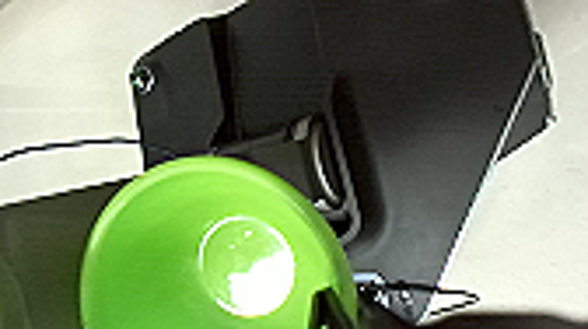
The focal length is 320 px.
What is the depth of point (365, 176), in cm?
40.1
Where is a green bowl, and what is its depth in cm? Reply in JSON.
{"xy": [215, 253], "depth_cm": 18.1}
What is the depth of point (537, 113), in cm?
38.2
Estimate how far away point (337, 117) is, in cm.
41.7
